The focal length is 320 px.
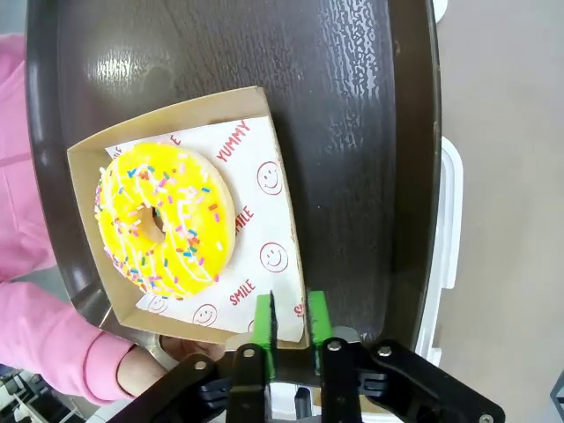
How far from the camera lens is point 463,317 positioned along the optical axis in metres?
0.361

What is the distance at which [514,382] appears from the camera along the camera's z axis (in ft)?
1.177

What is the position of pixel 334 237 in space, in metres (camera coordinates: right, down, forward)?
(0.029, 0.012, 0.171)

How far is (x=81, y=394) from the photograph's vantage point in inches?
9.31

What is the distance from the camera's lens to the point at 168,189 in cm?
14.4

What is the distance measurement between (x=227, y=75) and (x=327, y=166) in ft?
0.239

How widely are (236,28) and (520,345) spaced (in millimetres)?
507

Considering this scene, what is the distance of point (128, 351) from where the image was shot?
24.2cm

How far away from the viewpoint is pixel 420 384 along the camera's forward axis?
0.260ft

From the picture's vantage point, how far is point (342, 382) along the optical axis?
0.080m

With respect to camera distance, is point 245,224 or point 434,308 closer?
point 245,224

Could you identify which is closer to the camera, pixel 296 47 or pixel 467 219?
pixel 296 47

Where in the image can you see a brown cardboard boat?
(92, 168)

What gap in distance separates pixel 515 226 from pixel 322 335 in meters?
0.330

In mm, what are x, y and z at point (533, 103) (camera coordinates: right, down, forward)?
(279, -124, 257)

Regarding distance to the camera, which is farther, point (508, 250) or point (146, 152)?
point (508, 250)

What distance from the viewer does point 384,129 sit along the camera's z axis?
0.475 feet

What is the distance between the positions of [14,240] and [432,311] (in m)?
0.562
